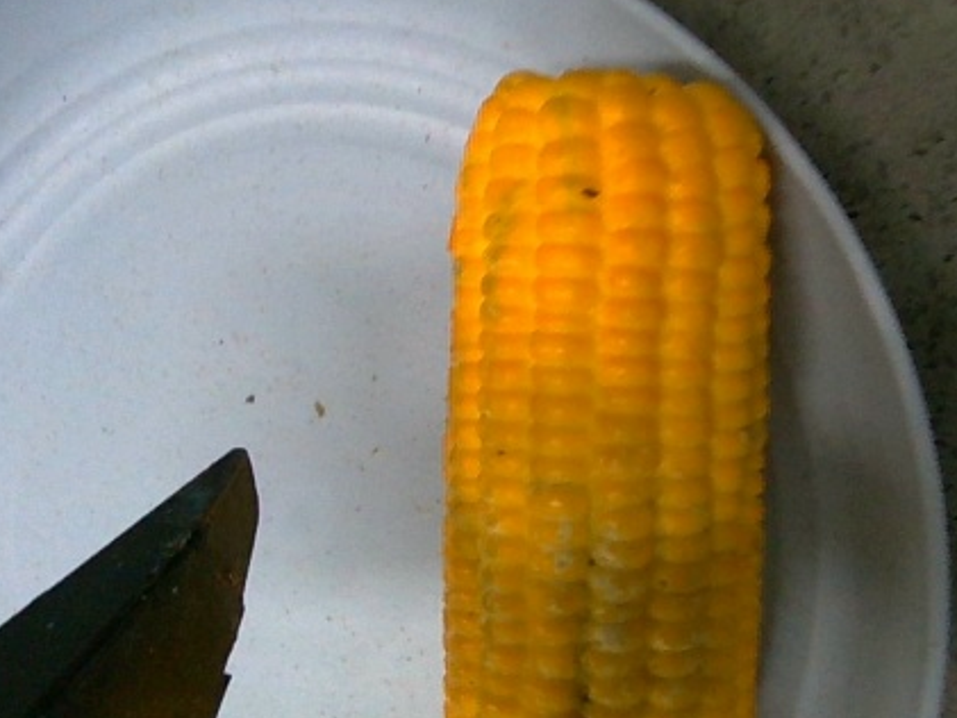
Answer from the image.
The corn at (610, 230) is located 3.2 cm from the end effector's fingertips.
